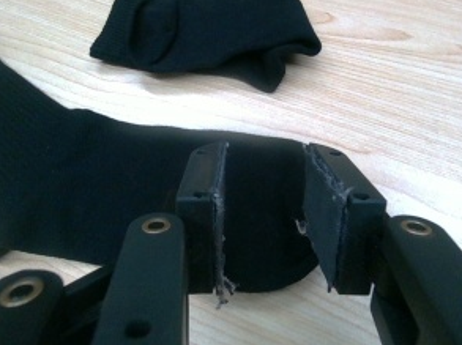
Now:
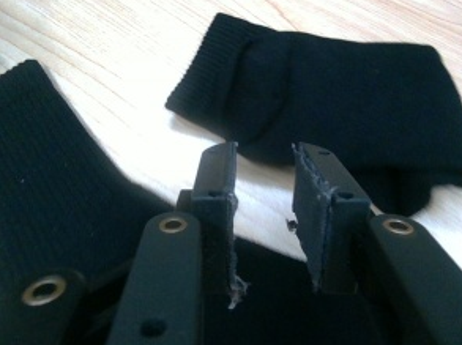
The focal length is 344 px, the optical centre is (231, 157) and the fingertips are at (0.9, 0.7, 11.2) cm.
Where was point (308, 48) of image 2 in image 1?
out of view
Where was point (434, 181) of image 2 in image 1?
[282, 54]
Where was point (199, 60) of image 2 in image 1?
[110, 20]
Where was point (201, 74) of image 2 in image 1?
[112, 29]
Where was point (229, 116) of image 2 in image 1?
[137, 52]
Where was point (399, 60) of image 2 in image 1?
out of view
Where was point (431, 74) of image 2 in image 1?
out of view
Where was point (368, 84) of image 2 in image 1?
[234, 9]
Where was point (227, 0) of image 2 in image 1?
out of view
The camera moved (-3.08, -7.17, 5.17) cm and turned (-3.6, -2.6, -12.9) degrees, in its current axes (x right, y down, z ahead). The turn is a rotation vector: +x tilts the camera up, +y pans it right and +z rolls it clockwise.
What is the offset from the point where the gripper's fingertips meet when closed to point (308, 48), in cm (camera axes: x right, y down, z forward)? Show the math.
Match in image 1: out of view, so can't triangulate
Estimated depth ≈ 17.9 cm
Right of the camera = (x - centre x) · depth / focal length = (308 - 231) · 17.9 / 344 = 4.0 cm
Down from the camera = (y - centre y) · depth / focal length = (48 - 157) · 17.9 / 344 = -5.7 cm
From the fingertips = (right, down, depth) - fingertips = (4.0, -5.7, 17.9) - (0.9, 0.7, 11.2) = (3.1, -6.4, 6.7) cm
Between the fingers? no
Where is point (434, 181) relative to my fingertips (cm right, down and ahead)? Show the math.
Match in image 1: (282, 54)
Lens distortion: small
Corrected for the turn = (282, 54) rotated by (3.6, 2.6, 12.9) degrees = (324, 45)
Disparity in y = 45 - 181 = -136 px
Pixels from centre = 45 - 157 = -112 px
Depth = (focal length · move down - pixels from centre · move ahead) / disparity = (344 · (-7.17) - (-112) · 5.17) / (-136) = (-2466.48 - (-579.04)) / (-136) = -1887.44 / (-136) = 13.9 cm
Right of the camera = (x - centre x) · depth / focal length = (434 - 231) · 13.9 / 344 = 8.2 cm
Down from the camera = (y - centre y) · depth / focal length = (181 - 157) · 13.9 / 344 = 1.0 cm
From the fingertips = (right, down, depth) - fingertips = (8.2, 1.0, 13.9) - (0.9, 0.7, 11.2) = (7.3, 0.3, 2.7) cm
Between the fingers? no
